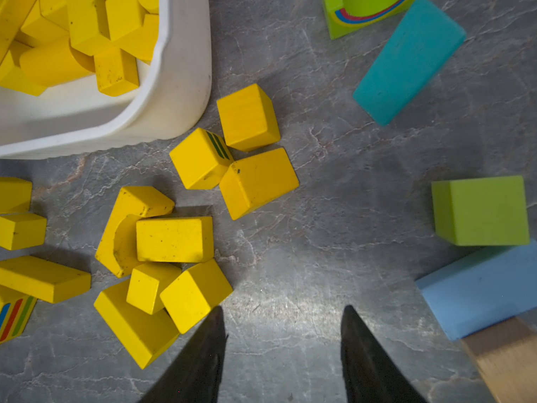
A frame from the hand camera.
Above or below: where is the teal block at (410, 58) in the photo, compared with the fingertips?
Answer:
The teal block at (410, 58) appears above the fingertips in the photo.
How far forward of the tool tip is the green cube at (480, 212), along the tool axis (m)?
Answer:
0.035m in the pointing direction.
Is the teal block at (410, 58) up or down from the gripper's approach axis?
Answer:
It's up in the gripper's frame.
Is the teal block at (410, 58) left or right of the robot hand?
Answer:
I'm going with right.
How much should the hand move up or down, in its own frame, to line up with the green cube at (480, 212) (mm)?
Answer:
It's 27mm up.
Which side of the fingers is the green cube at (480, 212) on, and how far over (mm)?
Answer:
Looks like 95mm right.
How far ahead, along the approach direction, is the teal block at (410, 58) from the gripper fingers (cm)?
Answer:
Something like 7.9cm.
